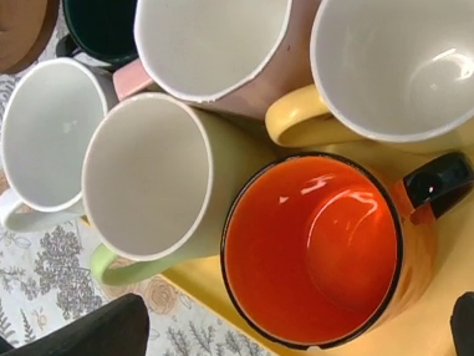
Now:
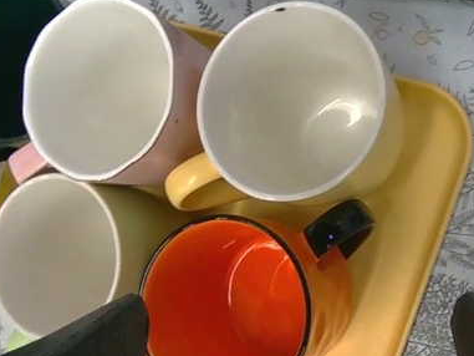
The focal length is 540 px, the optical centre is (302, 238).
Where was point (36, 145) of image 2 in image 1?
[143, 61]
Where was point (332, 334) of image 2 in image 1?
[413, 292]
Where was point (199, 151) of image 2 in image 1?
[306, 82]
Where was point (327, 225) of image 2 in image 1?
[428, 176]
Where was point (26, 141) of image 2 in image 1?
[132, 58]
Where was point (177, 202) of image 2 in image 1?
[275, 135]
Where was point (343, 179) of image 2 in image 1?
[454, 128]
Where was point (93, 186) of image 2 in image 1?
[194, 109]
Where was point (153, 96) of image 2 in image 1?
[265, 23]
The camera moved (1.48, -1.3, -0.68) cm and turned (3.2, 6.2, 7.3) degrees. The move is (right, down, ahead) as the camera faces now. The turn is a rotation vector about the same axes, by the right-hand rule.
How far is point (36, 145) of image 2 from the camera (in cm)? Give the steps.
Same point in image 1: (143, 61)
Lens distortion: small
Without the rotation = (143, 61) rotated by (-3.2, -6.2, -7.3) degrees = (60, 113)
Shift in y = 113 - 145 = -32 px
Pixels from centre = 113 - 238 = -125 px
Depth = (focal length · move down - pixels from centre · move ahead) / shift = (540 · (-1.3) - (-125) · (-0.68)) / (-32) = (-702 - 85) / (-32) = -787 / (-32) = 24.6 cm
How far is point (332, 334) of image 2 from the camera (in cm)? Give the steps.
Same point in image 1: (413, 292)
Lens distortion: small
Without the rotation = (413, 292) rotated by (-3.2, -6.2, -7.3) degrees = (362, 311)
Shift in x = 362 - 332 = 30 px
Pixels from centre = 362 - 302 = 60 px
Depth = (focal length · move right - pixels from centre · move ahead) / shift = (540 · 1.48 - 60 · (-0.68)) / 30 = (799.2 - (-40.8)) / 30 = 840 / 30 = 28.0 cm
